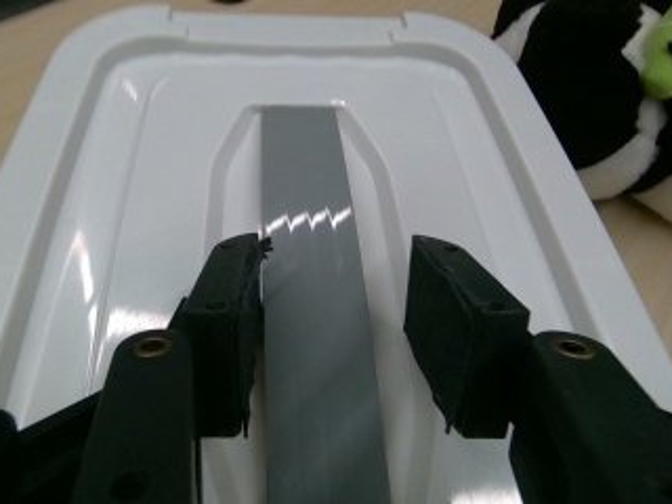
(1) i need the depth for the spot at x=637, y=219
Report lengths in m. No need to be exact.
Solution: 0.33 metres
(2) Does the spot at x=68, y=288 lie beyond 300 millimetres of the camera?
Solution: no
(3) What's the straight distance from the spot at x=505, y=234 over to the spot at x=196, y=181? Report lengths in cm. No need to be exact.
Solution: 11 centimetres
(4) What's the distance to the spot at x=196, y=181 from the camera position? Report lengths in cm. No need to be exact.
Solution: 17 centimetres
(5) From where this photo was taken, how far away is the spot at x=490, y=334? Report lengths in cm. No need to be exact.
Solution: 7 centimetres
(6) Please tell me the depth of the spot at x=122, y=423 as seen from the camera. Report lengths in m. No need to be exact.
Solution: 0.05 metres
